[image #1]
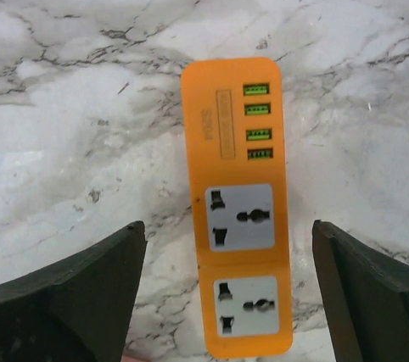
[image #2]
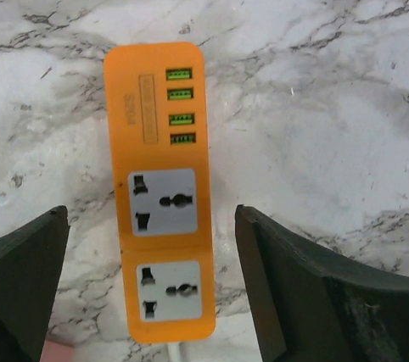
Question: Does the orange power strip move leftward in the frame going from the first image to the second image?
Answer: yes

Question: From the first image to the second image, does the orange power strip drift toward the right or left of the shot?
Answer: left

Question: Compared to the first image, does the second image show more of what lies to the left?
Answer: no

